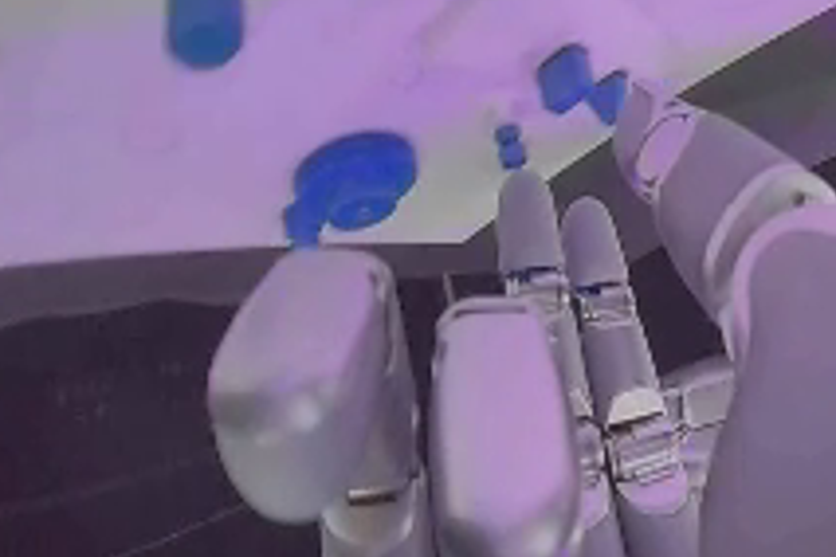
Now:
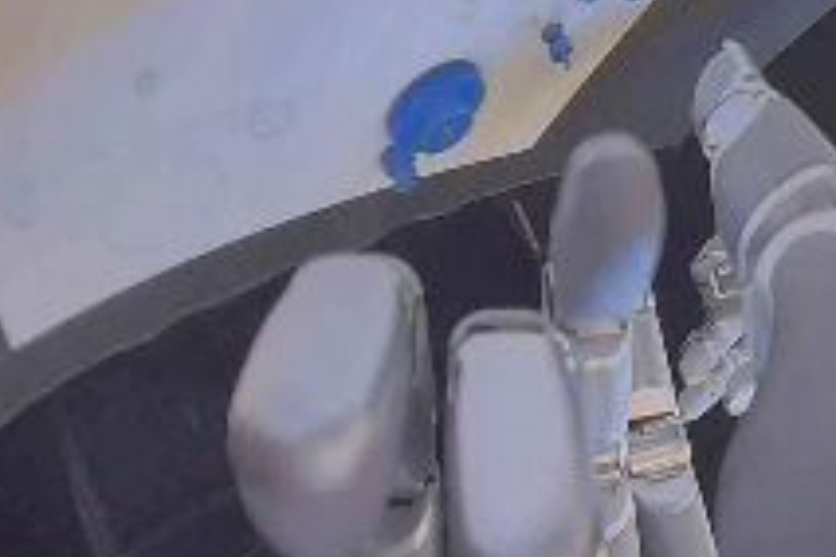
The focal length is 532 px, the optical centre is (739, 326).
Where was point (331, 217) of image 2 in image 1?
[212, 262]
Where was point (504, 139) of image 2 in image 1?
[431, 228]
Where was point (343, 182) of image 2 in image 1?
[233, 229]
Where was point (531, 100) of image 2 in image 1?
[470, 196]
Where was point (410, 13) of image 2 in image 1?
[339, 63]
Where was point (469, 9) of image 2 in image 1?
[412, 80]
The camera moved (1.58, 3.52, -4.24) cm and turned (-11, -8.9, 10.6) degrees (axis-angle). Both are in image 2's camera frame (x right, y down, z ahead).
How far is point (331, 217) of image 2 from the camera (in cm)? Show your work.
In image 1: (212, 262)
Lens distortion: too large to triangulate
Depth by eye ~ 28.9 cm
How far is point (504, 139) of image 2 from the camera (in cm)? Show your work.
In image 1: (431, 228)
Lens distortion: too large to triangulate
Depth by eye ~ 39.8 cm
